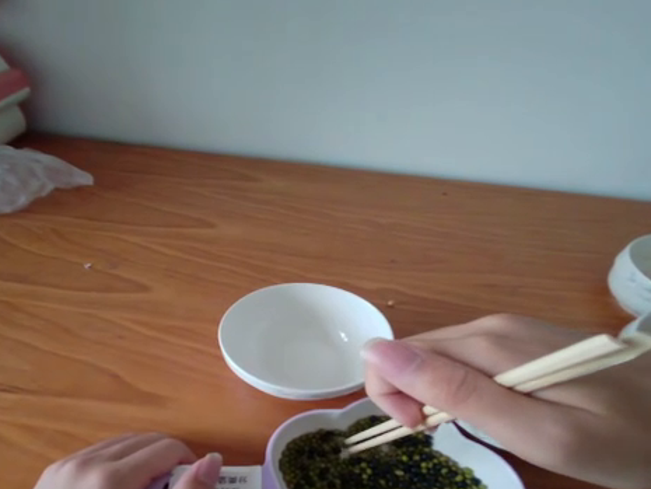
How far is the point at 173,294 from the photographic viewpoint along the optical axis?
0.372 m

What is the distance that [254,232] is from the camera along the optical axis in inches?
18.28

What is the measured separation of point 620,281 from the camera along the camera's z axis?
0.402 meters

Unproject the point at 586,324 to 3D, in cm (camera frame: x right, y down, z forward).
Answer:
(22.3, 9.4, 39.8)

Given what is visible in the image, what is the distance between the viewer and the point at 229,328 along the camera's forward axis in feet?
0.984

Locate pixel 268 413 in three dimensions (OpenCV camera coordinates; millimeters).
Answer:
(-39, 156, 280)

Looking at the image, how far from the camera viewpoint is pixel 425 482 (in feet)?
0.789

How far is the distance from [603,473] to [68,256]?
0.440 metres

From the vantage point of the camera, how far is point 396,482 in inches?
9.34

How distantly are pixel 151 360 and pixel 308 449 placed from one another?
14.8 centimetres

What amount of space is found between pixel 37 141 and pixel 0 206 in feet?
0.731

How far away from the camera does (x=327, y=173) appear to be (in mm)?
599

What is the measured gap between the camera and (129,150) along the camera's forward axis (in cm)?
61.3

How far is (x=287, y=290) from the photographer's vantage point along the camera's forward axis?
1.031 ft

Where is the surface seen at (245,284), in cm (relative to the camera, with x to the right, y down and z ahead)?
(-7.4, 4.8, 39.5)
